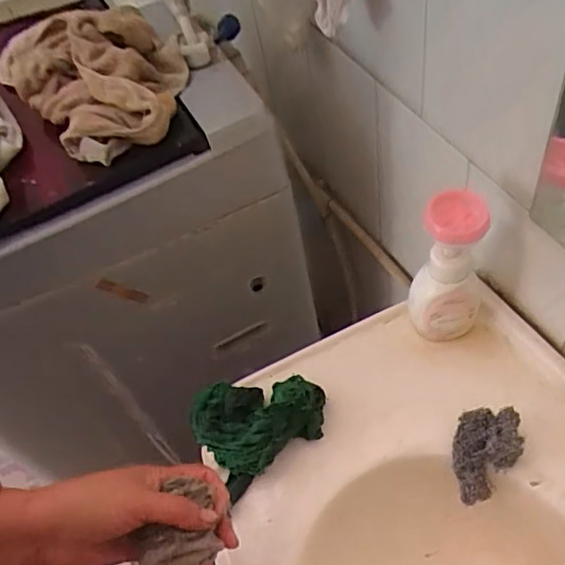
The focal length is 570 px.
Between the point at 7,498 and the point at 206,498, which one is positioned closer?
the point at 7,498

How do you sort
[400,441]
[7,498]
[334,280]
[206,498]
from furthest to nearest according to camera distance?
1. [334,280]
2. [400,441]
3. [206,498]
4. [7,498]

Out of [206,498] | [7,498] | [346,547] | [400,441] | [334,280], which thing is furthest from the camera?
[334,280]

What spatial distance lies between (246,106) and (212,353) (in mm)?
382

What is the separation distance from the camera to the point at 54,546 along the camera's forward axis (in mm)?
378

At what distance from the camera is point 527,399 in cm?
59.5

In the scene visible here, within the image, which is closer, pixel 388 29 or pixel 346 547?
pixel 346 547

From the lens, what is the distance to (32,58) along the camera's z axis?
791mm

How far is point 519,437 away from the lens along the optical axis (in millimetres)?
538

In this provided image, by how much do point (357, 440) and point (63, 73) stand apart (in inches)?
22.02

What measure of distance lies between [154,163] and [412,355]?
37.0cm

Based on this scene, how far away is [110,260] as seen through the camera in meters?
0.739

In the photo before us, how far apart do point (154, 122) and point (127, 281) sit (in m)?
0.200

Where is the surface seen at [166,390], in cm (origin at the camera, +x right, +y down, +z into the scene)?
(-17.8, 17.8, 92.4)

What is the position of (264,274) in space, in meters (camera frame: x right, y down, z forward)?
(-0.022, -0.006, 0.878)

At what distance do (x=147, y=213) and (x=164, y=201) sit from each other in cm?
2.4

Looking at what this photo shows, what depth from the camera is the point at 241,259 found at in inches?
33.30

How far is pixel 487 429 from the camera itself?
1.802ft

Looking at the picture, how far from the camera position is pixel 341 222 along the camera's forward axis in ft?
3.623

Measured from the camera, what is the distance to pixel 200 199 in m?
0.749

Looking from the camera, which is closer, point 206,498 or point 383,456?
point 206,498

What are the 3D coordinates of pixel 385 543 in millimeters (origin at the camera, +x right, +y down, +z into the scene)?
(111, 284, 569)

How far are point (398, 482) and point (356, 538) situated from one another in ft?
0.256
